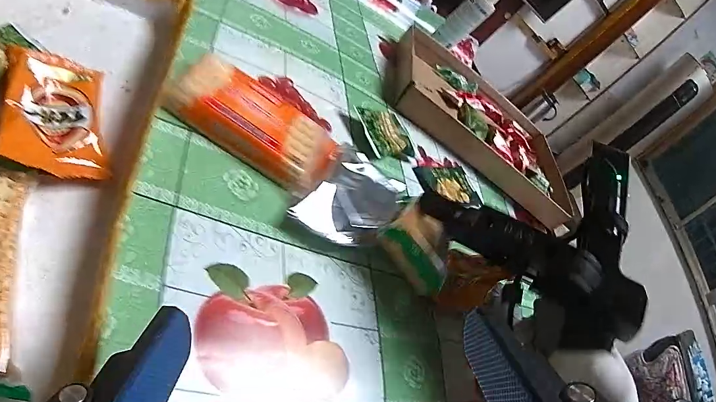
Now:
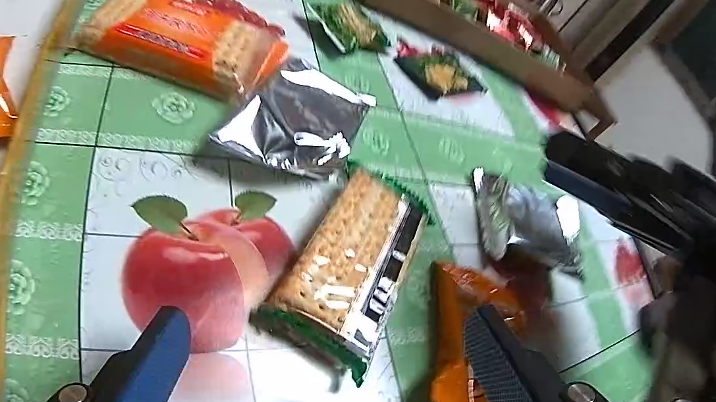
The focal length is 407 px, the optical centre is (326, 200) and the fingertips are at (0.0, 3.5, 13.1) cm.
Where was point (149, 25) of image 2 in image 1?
[233, 104]
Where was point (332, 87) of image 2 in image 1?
[383, 180]
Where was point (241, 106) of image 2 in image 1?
[303, 193]
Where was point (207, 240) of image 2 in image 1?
[263, 309]
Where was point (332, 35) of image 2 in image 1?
[371, 139]
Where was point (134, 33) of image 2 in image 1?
[220, 109]
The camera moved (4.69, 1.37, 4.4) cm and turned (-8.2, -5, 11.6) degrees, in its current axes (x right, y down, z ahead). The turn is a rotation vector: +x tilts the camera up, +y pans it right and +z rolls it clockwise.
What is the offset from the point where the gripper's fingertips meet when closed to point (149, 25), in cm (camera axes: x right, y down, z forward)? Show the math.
Same point in image 1: (233, 104)
Lens distortion: too large to triangulate
Estimated depth ≈ 20.2 cm
Right of the camera ≈ -10.1 cm
Down from the camera ≈ -10.0 cm
From the fingertips = (right, down, depth) − fingertips = (-10.1, -10.0, 20.2) − (0.0, 3.5, 13.1) = (-10.1, -13.5, 7.1) cm
Between the fingers? no
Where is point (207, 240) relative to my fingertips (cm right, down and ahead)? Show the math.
Same point in image 1: (263, 309)
Lens distortion: small
Corrected for the turn = (263, 309) rotated by (8.2, 5, -11.6) degrees = (317, 255)
Shift in x = 317 − 207 = 110 px
Pixels from centre = 317 − 326 = -9 px
Depth = (focal length × move right − pixels from centre × move ahead) ÷ shift = (407 × 4.69 − (-9) × 4.4) ÷ 110 = (1908.83 − (-39.6)) ÷ 110 = 1948.43 ÷ 110 = 17.7 cm
Right of the camera ≈ -5.4 cm
Down from the camera ≈ 1.8 cm
From the fingertips = (right, down, depth) − fingertips = (-5.4, 1.8, 17.7) − (0.0, 3.5, 13.1) = (-5.4, -1.7, 4.6) cm
Between the fingers? no
